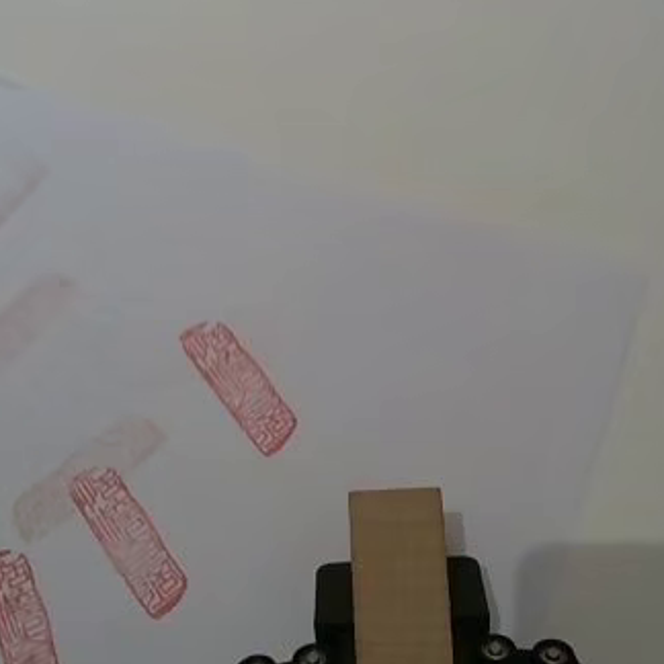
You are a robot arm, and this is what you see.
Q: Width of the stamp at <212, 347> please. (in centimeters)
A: The physical width of the stamp at <212, 347> comes out to 1.3 cm.
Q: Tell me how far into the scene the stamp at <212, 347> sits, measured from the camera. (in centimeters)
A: The distance from the camera to the stamp at <212, 347> is 21.0 cm.
